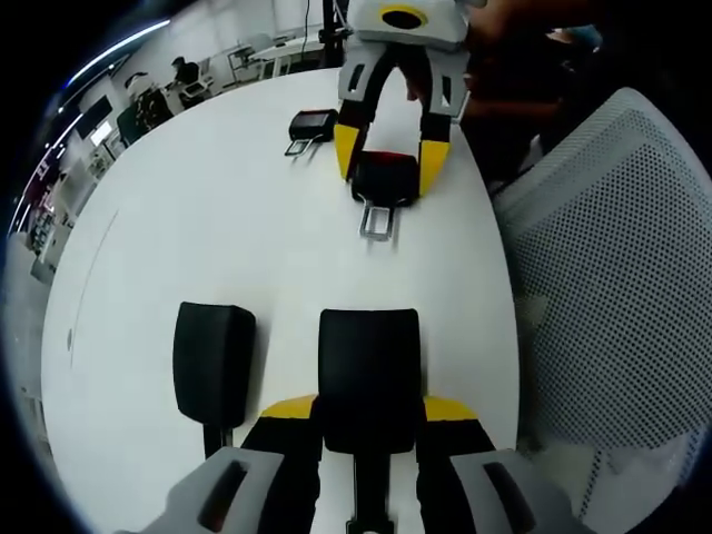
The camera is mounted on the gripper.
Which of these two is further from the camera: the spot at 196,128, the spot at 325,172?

spot at 196,128

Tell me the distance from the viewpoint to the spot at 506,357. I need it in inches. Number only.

5.1

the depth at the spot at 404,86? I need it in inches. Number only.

11.8

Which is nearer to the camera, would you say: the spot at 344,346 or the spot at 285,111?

spot at 344,346

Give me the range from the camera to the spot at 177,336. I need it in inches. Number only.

4.4

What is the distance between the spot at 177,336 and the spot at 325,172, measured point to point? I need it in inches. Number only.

7.2

